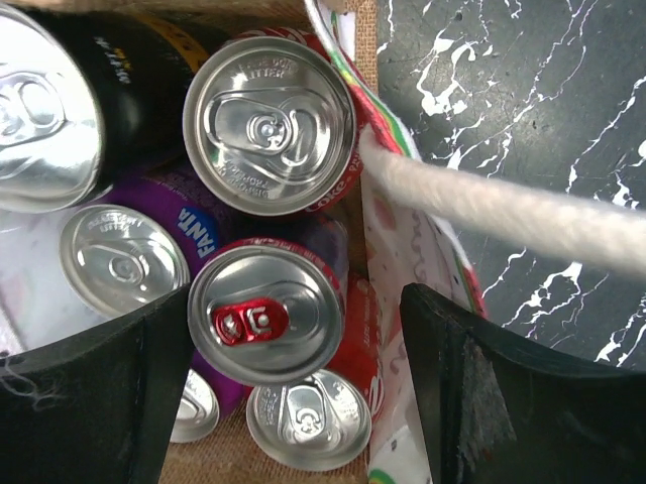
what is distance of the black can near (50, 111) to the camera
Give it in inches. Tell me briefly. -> The camera sees the black can near (50, 111) at a depth of 4 in.
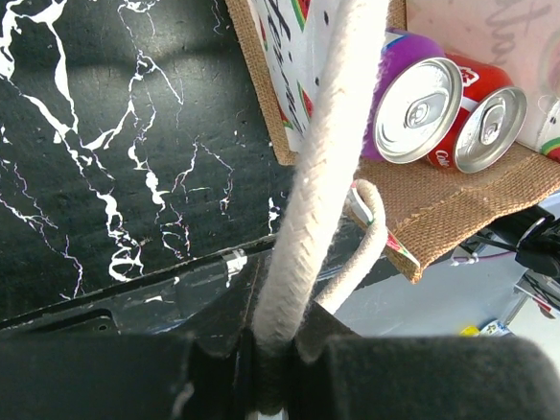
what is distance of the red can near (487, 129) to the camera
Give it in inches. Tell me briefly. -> The camera sees the red can near (487, 129) at a depth of 9 in.
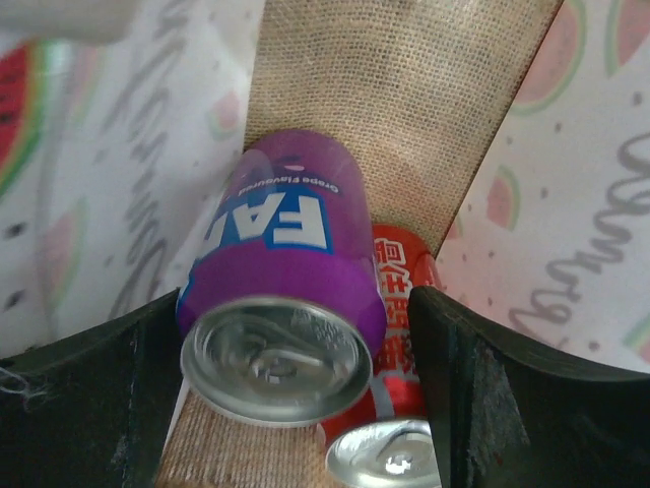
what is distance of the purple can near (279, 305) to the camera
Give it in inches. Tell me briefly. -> The camera sees the purple can near (279, 305) at a depth of 4 in.
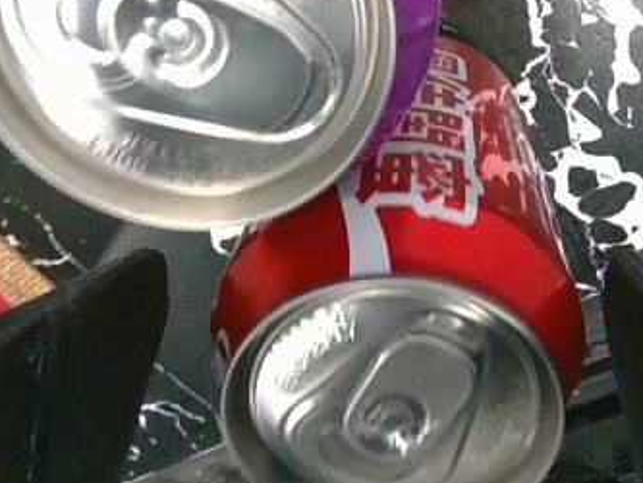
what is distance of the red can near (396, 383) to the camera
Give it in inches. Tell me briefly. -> The camera sees the red can near (396, 383) at a depth of 4 in.
